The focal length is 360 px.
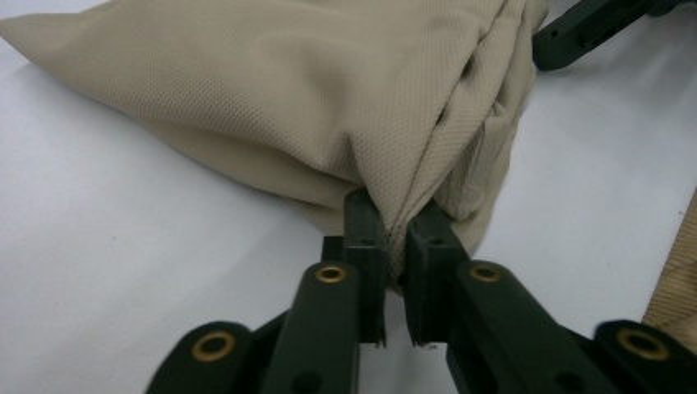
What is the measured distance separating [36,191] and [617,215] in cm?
21.2

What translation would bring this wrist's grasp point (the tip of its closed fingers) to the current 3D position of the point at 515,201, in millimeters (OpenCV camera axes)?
(54, -6, 22)

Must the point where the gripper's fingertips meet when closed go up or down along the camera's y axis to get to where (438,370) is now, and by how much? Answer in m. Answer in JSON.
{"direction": "down", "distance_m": 0.045}

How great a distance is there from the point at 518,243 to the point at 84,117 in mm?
171

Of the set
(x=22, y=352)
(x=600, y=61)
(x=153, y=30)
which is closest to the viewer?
(x=22, y=352)

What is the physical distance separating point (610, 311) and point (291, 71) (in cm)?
13.2

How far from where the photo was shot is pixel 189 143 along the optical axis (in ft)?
0.393

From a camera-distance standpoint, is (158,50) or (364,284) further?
(158,50)

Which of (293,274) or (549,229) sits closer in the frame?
(293,274)

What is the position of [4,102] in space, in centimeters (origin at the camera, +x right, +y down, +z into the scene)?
(-13.5, -3.7, 14.0)

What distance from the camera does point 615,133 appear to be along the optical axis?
0.157 m

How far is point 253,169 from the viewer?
0.113m

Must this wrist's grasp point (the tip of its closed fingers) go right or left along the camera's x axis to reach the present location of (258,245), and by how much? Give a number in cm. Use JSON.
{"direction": "left", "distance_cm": 3.7}

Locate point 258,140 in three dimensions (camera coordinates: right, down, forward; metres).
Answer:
(-0.027, -0.017, 0.106)

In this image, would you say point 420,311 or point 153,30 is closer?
point 420,311

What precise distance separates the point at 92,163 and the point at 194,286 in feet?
0.208

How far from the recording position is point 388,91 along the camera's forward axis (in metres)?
0.096

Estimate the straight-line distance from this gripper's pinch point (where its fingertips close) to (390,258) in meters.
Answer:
0.027

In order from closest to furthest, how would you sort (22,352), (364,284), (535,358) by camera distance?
1. (535,358)
2. (364,284)
3. (22,352)

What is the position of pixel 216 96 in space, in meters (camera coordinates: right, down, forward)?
(-0.039, -0.030, 0.104)

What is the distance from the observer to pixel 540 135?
15.3cm

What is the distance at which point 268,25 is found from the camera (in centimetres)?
12.9

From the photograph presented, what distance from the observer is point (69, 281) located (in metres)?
0.109

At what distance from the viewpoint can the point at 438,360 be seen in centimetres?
10.8

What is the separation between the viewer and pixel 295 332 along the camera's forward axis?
0.056 meters

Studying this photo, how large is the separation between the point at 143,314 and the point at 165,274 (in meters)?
0.013
